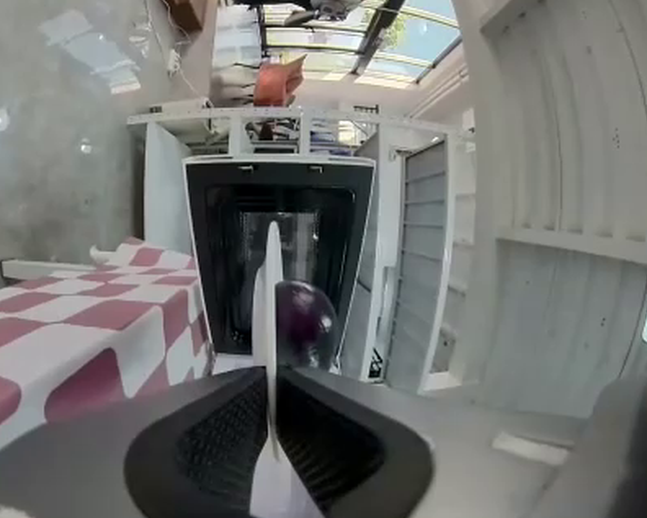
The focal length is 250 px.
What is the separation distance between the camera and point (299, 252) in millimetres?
347

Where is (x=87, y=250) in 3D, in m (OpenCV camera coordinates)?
(-1.082, -0.029, 0.821)

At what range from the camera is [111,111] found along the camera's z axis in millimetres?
855

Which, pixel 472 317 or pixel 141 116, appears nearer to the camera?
pixel 141 116

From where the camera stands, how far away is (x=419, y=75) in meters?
5.028

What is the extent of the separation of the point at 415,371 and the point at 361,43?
548.4 cm

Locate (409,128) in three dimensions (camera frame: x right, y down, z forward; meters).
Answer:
(0.492, -0.706, 1.256)

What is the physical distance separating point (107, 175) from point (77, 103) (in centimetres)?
39.4

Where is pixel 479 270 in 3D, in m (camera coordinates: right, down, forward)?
(1.407, 0.109, 2.113)

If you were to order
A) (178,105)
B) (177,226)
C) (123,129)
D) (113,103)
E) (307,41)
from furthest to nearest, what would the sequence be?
1. (307,41)
2. (177,226)
3. (178,105)
4. (123,129)
5. (113,103)

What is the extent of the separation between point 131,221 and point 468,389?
3.169 meters

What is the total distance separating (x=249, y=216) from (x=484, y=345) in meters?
2.662

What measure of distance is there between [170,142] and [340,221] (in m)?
1.550

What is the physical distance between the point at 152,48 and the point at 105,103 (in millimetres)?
684

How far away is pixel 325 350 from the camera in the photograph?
13.5 cm

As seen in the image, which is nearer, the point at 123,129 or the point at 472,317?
the point at 123,129

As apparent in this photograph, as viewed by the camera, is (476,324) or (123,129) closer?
(123,129)

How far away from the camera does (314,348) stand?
5.17 inches

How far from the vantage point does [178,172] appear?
1.459 metres

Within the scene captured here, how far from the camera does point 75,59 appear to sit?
20.62 inches

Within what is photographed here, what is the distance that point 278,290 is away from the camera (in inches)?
5.19

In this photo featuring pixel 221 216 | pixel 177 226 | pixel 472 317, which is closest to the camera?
pixel 221 216

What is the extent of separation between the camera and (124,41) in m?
0.790
